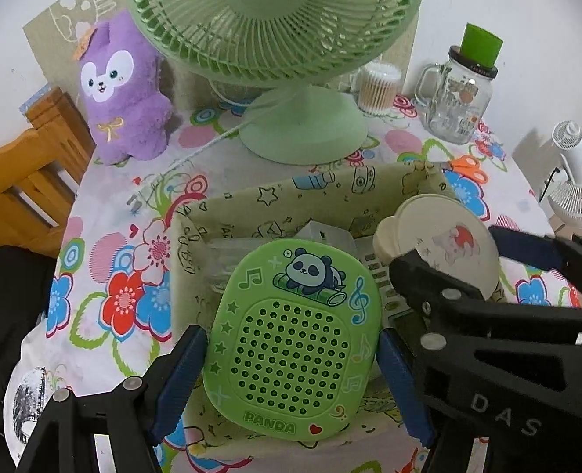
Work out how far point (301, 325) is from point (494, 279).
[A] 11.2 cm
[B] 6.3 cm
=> A
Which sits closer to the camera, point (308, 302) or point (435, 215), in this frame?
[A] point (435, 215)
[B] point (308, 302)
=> B
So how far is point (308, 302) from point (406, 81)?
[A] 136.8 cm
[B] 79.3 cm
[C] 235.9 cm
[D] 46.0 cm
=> D
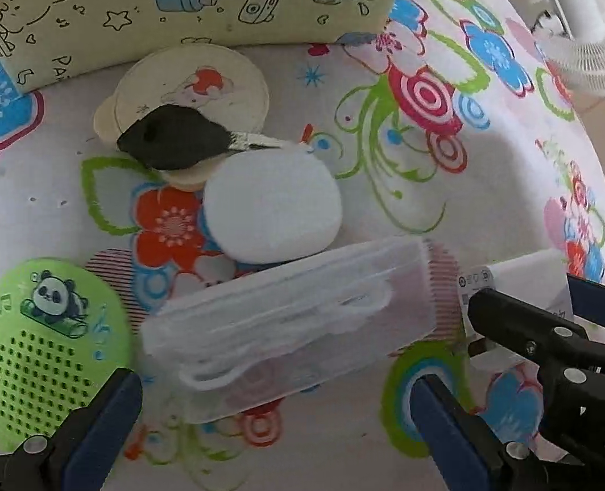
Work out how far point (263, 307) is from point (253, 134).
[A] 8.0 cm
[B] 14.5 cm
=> A
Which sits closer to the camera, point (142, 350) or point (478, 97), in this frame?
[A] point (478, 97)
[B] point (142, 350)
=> B
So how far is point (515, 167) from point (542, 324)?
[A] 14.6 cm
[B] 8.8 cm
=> A
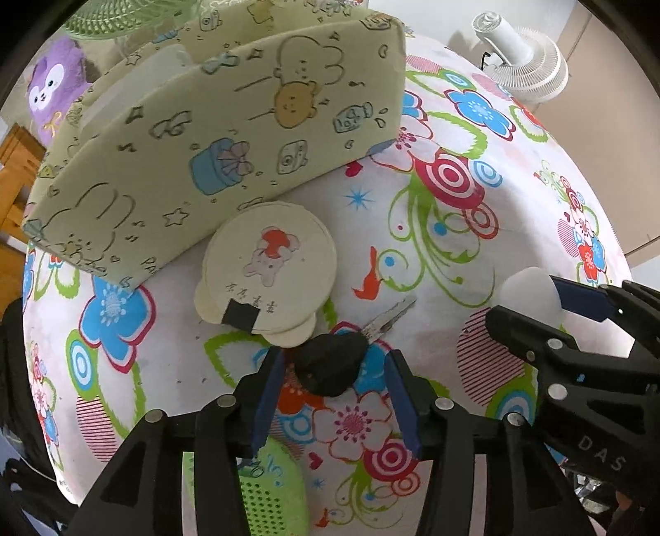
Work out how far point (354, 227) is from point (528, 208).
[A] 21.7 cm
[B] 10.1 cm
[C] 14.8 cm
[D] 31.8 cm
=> C
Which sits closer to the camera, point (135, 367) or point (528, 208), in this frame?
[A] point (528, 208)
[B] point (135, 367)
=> B
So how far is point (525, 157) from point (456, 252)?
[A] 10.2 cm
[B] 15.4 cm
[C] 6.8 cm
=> B
